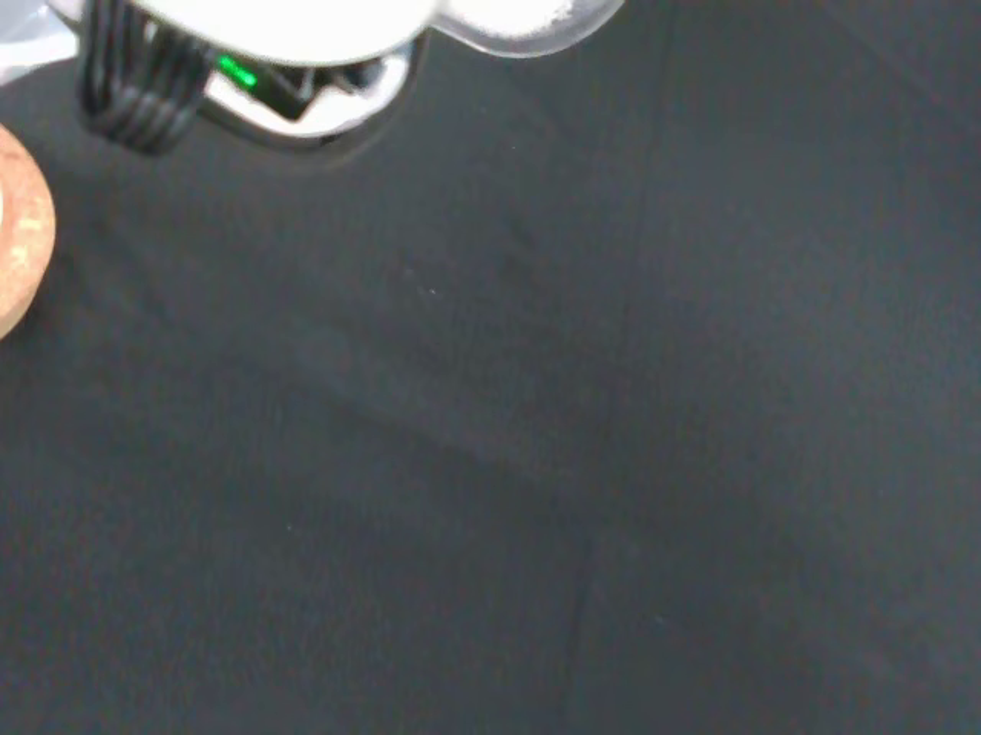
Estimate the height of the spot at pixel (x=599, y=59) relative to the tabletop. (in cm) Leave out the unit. 0.0
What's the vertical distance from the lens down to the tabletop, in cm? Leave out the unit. 31.1
